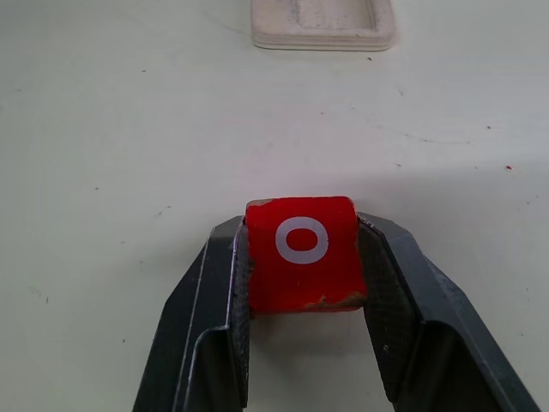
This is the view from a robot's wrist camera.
Give me the range from the camera to the spot at pixel (260, 40).
about 13.3 cm

which one closer to camera, the spot at pixel (280, 72) or the spot at pixel (336, 230)?
the spot at pixel (336, 230)

Where along the depth axis is the spot at pixel (253, 15), counting from the camera?
about 13.9 cm

For the spot at pixel (241, 197) and the spot at pixel (292, 385), which is farther from the camera?
the spot at pixel (241, 197)

Can you estimate how far the spot at pixel (241, 197) is from the spot at pixel (336, 230)?
about 3.2 cm

